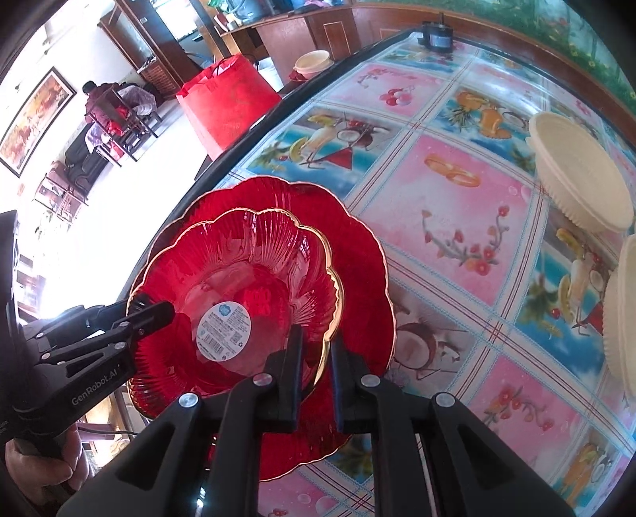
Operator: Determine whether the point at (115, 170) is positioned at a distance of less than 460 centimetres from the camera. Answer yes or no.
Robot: Yes
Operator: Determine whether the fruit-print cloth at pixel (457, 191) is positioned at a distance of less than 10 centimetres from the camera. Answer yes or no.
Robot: No
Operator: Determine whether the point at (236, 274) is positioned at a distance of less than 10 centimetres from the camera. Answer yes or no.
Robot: No
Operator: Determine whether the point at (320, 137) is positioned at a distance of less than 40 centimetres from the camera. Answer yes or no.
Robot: Yes
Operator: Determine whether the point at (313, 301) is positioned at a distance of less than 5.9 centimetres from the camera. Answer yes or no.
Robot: No
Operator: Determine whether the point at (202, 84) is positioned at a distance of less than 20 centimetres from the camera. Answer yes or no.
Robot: No
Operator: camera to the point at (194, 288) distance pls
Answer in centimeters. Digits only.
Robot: 17.2
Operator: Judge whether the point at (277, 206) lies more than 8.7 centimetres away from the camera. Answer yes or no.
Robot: Yes
